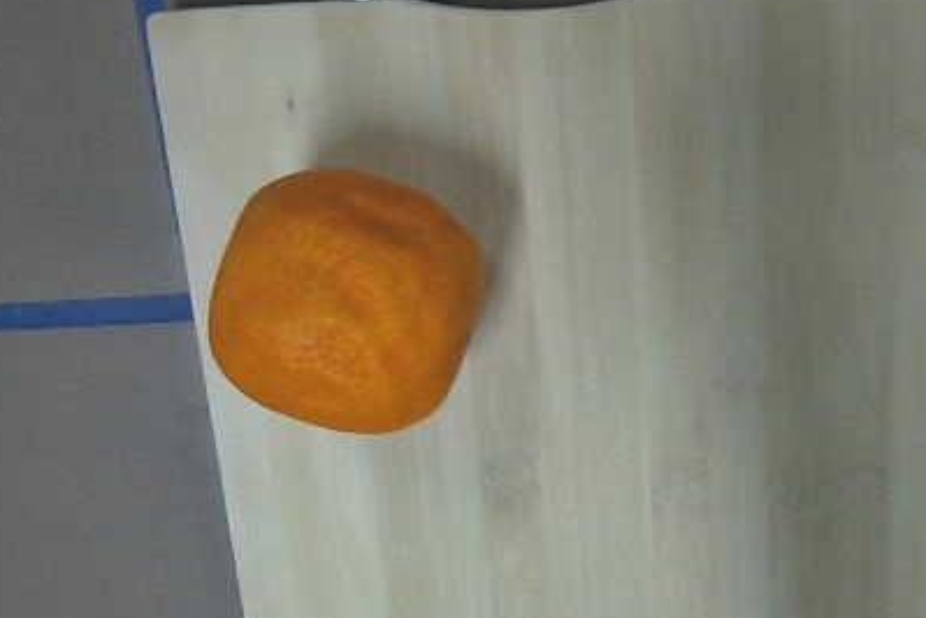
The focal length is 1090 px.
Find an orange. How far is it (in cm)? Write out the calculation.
Location: (349, 289)
Opposite edges: (224, 259), (466, 340)
Size in pixels = √((466 - 224)² + (340 - 259)²) = 255 px
Actual size ≈ 6.8 cm
Depth = focal length · actual size / size in pixels = 1090 · 6.8 / 255 = 29.1 cm
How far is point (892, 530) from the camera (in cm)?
35.9
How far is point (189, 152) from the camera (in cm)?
34.4
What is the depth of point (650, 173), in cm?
32.0
